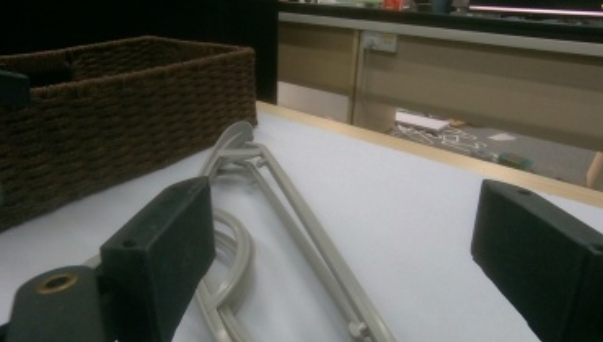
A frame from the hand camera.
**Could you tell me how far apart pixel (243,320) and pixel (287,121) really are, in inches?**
around 16.1 inches

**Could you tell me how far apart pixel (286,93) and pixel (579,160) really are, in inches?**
around 72.3 inches

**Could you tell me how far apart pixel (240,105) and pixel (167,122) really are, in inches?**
around 5.1 inches

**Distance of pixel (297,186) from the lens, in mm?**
around 418 millimetres

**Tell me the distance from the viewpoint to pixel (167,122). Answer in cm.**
around 44.3 centimetres

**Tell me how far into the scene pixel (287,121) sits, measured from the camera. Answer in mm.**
around 612 millimetres

